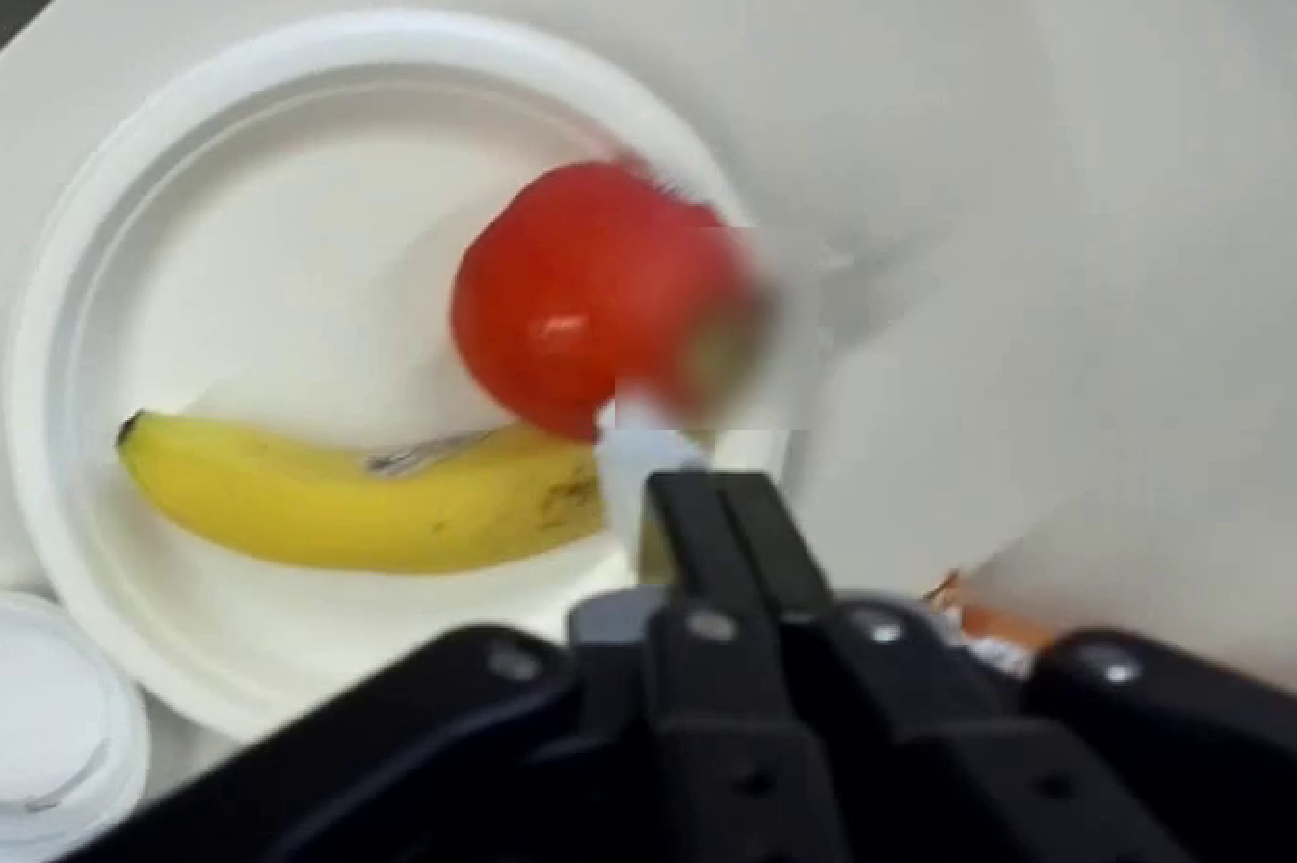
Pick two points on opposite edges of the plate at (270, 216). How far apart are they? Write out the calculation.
True span: about 22.3 cm
Edges: (227, 732), (466, 16)
Apparent span = sqrt((466 - 227)^2 + (732 - 16)^2) = 755 px
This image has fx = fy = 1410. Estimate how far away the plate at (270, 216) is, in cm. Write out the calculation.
Distance from the camera = focal length * true span / apparent span = 1410 * 22.3 / 755 = 41.6 cm
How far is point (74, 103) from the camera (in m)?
0.400
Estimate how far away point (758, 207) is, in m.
0.415
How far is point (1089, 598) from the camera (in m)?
0.456
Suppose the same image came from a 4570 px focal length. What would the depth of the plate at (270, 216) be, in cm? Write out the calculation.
Distance from the camera = focal length * true span / apparent span = 4570 * 22.3 / 755 = 135.0 cm
